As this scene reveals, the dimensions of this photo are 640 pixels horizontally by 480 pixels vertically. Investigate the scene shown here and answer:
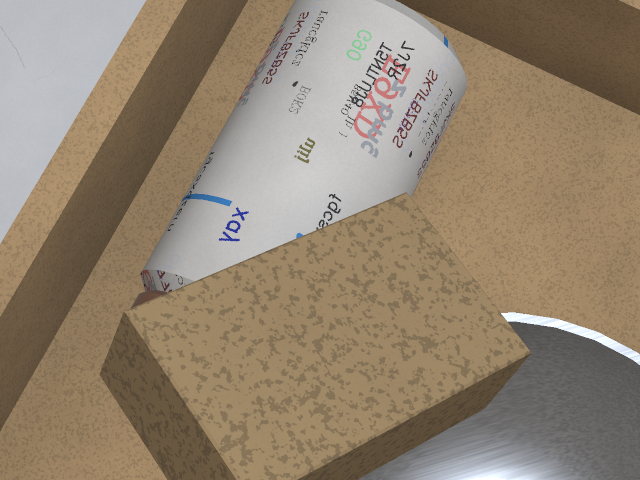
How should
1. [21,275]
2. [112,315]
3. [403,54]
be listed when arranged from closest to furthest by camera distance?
1. [21,275]
2. [403,54]
3. [112,315]

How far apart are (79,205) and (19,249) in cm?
2.8

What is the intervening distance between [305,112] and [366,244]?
0.060 meters

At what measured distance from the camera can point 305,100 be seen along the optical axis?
0.470 metres

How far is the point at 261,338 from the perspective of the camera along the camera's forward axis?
0.399 metres

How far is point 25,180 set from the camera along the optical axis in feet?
1.753

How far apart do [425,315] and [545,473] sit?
0.109 m

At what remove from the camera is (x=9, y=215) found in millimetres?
530

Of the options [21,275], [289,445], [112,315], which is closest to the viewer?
[289,445]

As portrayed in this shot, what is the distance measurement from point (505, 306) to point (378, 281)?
0.111 meters

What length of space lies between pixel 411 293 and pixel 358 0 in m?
0.112

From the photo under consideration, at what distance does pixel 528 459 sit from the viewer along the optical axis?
501 millimetres

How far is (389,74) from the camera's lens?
475 millimetres

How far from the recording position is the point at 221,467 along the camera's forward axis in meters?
0.377

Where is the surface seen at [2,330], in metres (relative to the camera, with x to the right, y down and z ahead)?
(-0.100, 0.028, 0.451)

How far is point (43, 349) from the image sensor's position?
1.666ft

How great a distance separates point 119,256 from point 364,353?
147 millimetres

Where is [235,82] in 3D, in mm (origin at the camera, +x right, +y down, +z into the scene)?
(-32, -60, 545)

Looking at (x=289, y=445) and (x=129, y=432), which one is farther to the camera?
(x=129, y=432)

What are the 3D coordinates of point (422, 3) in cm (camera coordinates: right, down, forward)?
(3.9, -9.0, 54.8)

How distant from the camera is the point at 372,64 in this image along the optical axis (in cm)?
47.4

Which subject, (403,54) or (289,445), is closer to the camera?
(289,445)
